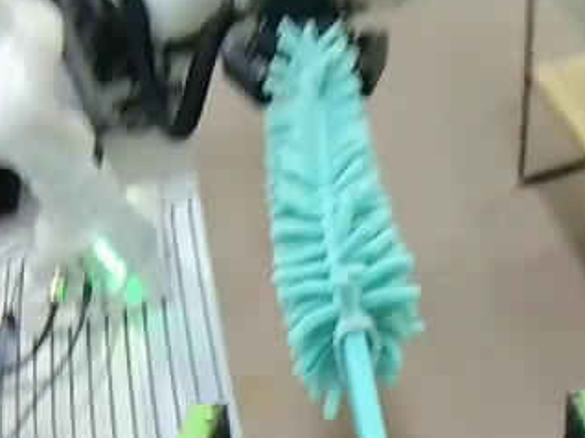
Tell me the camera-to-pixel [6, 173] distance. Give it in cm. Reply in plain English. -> The depth of pixel [6, 173] is 226.2 centimetres.
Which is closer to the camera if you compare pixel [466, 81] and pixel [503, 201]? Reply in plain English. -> Of pixel [466, 81] and pixel [503, 201], the camera is closer to pixel [503, 201].
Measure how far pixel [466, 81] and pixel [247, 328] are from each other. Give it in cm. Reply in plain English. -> A straight line from pixel [466, 81] to pixel [247, 328] would be 46.1 centimetres long.
